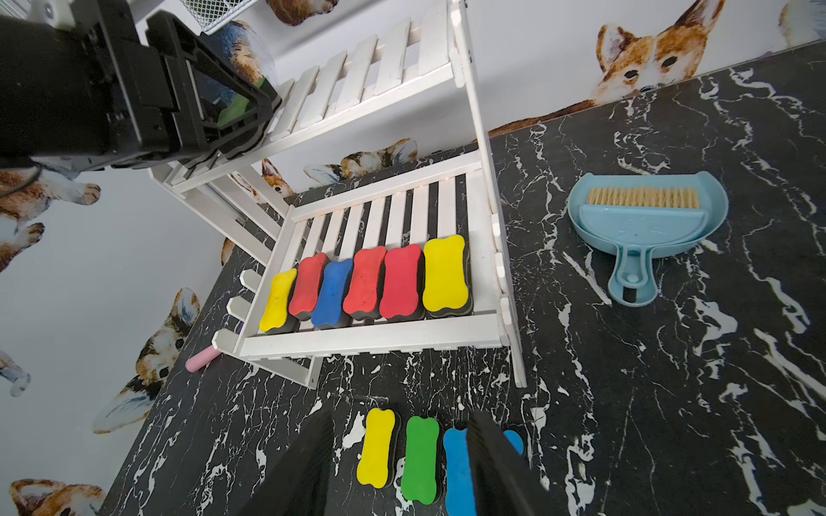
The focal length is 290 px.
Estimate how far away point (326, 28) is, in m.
0.48
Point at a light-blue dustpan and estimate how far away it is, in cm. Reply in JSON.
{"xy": [714, 200], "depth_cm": 32.1}
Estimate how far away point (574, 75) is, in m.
0.48
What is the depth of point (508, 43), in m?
0.46
